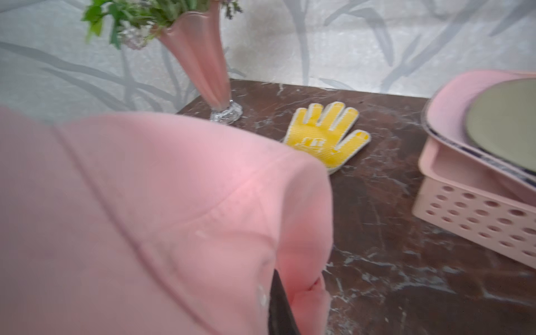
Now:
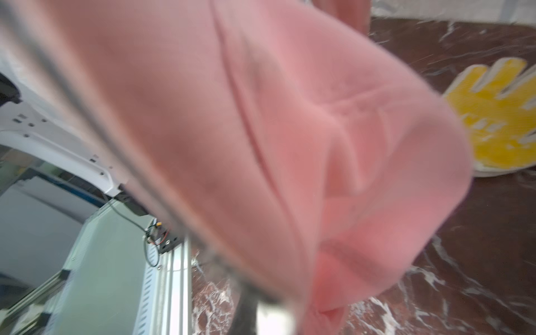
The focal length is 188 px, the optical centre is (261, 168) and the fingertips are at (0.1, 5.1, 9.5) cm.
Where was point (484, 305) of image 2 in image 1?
[357, 267]
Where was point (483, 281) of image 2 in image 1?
[351, 249]
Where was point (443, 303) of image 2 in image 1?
[337, 281]
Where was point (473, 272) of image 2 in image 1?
[344, 245]
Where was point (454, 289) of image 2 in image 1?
[340, 265]
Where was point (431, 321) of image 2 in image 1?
[336, 302]
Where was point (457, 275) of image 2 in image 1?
[337, 252]
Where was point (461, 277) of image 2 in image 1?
[340, 253]
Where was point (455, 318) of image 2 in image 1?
[347, 290]
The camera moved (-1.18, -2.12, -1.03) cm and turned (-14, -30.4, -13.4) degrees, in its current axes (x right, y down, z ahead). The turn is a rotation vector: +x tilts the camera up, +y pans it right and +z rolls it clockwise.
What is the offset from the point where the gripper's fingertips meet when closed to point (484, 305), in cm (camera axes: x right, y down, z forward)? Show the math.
In image 1: (357, 267)
Lens distortion: small, but non-square pixels can throw off triangulation
Depth ≈ 17.7 cm
Right of the camera ≈ 21.0 cm
Down from the camera ≈ 12.0 cm
From the fingertips = (right, down, depth) − fingertips = (21.0, 12.0, 17.7) − (0.1, 5.1, 9.5) = (20.9, 6.9, 8.2) cm
Between the fingers? no
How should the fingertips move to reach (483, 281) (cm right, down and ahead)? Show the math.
In image 1: (351, 249)
Lens distortion: small, but non-square pixels can throw off triangulation
Depth ≈ 18.5 cm
Right of the camera ≈ 21.9 cm
Down from the camera ≈ 10.3 cm
From the fingertips = (right, down, depth) − fingertips = (21.9, 10.3, 18.5) − (0.1, 5.1, 9.5) = (21.8, 5.2, 9.0) cm
Between the fingers? no
